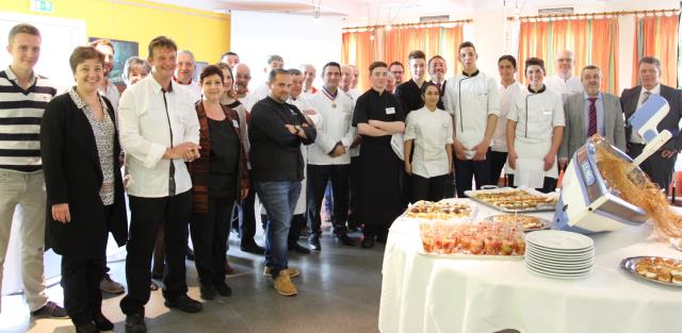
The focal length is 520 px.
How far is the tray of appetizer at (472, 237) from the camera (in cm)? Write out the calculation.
Opposite edges: (420, 237), (524, 237)
Real size ≈ 38.3 cm
Size in pixels = 524 - 420 = 104 px
Distance = focal length × real size / size in pixels = 520 × 38.3 / 104 = 191.5 cm
